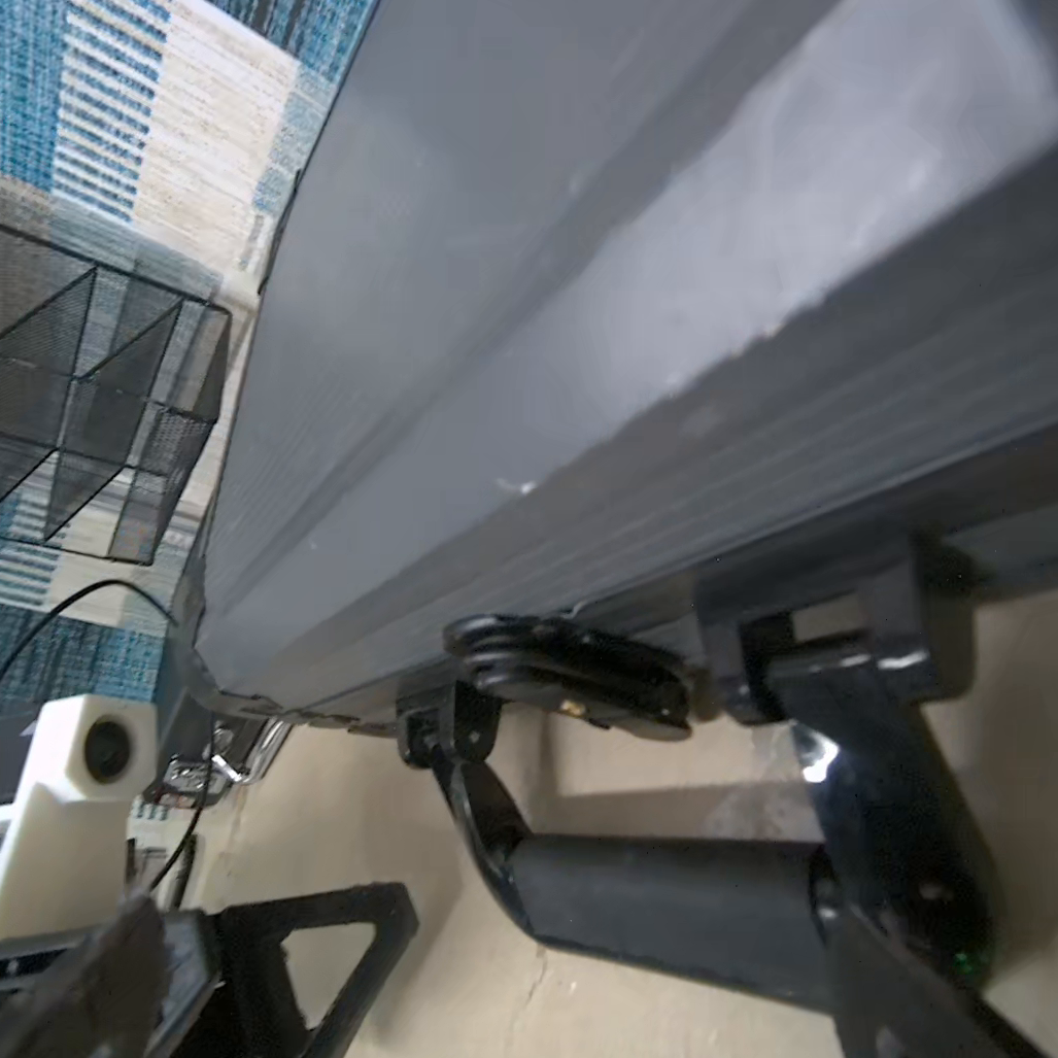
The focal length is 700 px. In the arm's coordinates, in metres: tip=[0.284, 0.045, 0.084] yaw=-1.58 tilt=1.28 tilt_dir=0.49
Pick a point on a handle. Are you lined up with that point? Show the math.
Handle: at (655, 890)
Where the gripper would land if lowered vertically: (757, 949)
Gap right in the picture ≈ -0.020 m
Gap up in the picture ≈ 0.010 m
Picture right, in the arm's axes = (cos(yaw), sin(yaw)) = (cos(-1.58), sin(-1.58)) = (-0.009, -1.000)
Picture up, in the arm's axes = (-sin(yaw), cos(yaw)) = (1.000, -0.009)
Move = gap right × picture right + gap up × picture up = -0.020 × (-0.009, -1.000) + 0.010 × (1.000, -0.009) = (0.010, 0.020) m
Target = tip + move = (0.284, 0.045) + (0.010, 0.020) = (0.294, 0.065) m
Distance to move = √(0.010² + 0.020²) = 0.022 m
Lined up (within 0.02 m)? 0.022 ≥ 0.02, so no
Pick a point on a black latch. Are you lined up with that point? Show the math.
Black latch: at (571, 679)
Where the gripper would land if lowered vertically: (757, 949)
Gap right in the picture ≈ -0.007 m
Gap up in the picture ≈ 0.041 m
Picture right, in the arm's axes = (cos(yaw), sin(yaw)) = (cos(-1.58), sin(-1.58)) = (-0.009, -1.000)
Picture up, in the arm's axes = (-sin(yaw), cos(yaw)) = (1.000, -0.009)
Move = gap right × picture right + gap up × picture up = -0.007 × (-0.009, -1.000) + 0.041 × (1.000, -0.009) = (0.041, 0.007) m
Target = tip + move = (0.284, 0.045) + (0.041, 0.007) = (0.325, 0.052) m
Distance to move = √(0.041² + 0.007²) = 0.042 m
Lined up (within 0.02 m)? 0.042 ≥ 0.02, so no
